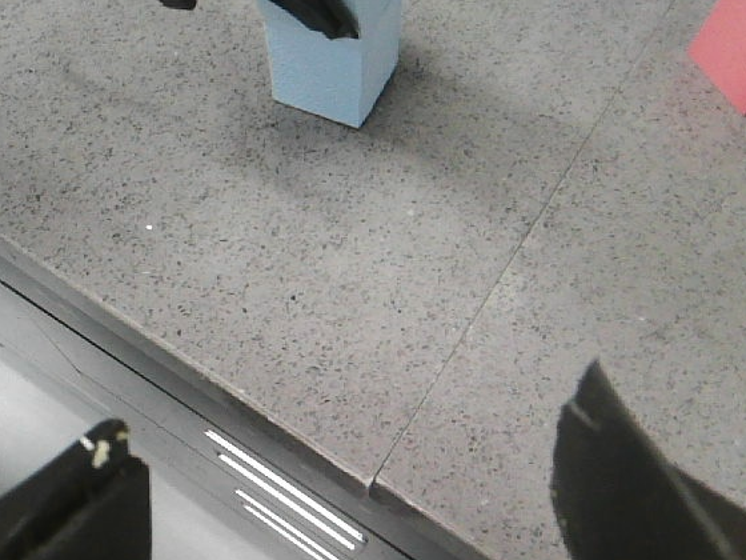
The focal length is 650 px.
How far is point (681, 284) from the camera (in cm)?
35.7
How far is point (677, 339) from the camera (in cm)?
34.1
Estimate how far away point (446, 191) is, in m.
0.383
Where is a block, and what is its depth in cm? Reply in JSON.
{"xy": [329, 78], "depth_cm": 37.3}
